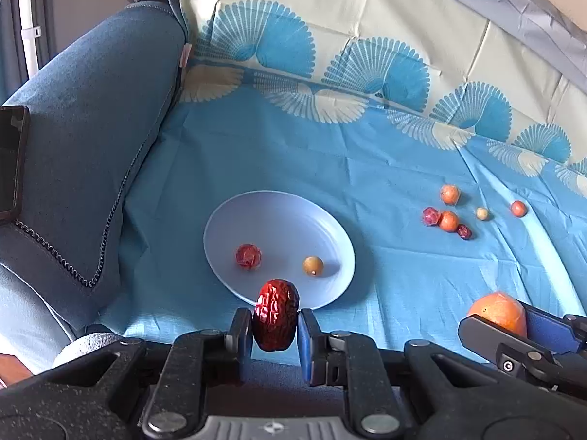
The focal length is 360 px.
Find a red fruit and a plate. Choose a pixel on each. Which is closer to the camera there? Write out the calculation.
Red fruit: pixel (275, 322), depth ≈ 13.6 cm
Plate: pixel (291, 228), depth ≈ 50.0 cm
Depths: 13.6 < 50.0
Closer to the camera: red fruit
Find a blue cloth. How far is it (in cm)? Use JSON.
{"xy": [579, 254], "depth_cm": 63.2}
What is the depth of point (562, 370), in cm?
10.6
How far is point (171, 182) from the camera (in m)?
0.520
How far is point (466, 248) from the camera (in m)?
0.561
